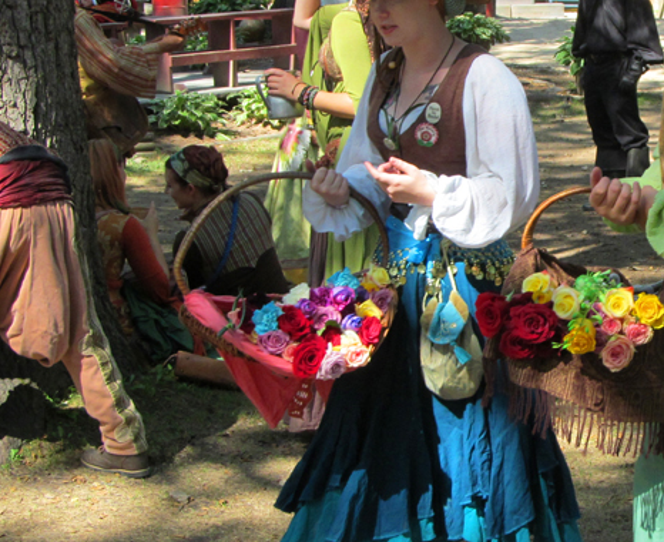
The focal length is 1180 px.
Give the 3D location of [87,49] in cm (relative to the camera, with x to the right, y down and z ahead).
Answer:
(-117, -106, 570)

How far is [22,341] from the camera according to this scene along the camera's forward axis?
13.7ft

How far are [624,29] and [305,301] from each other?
227 inches

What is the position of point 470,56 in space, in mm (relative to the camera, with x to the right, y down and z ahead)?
(357, -552, 3002)

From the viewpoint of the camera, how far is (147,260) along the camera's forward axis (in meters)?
5.60

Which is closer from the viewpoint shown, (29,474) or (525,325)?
(525,325)

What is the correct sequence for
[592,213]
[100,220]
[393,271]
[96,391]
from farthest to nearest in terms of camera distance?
[592,213]
[100,220]
[96,391]
[393,271]

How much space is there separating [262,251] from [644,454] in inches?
114

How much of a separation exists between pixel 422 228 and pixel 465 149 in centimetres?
23

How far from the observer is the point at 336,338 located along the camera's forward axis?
113 inches

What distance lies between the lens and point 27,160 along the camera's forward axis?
4.17 m

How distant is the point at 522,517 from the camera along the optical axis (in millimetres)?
2986

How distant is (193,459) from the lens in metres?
4.63

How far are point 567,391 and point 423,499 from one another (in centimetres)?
66

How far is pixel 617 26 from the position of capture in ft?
26.3

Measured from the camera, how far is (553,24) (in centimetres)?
2509

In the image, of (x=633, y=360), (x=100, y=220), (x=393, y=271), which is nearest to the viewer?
(x=633, y=360)

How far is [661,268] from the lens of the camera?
22.8 ft

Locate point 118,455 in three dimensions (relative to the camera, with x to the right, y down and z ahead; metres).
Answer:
(-0.78, 0.68, 4.45)

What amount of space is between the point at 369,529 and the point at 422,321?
1.84 ft

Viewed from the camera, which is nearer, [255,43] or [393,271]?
[393,271]

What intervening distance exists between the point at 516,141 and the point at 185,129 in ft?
31.5

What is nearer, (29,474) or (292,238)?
(29,474)
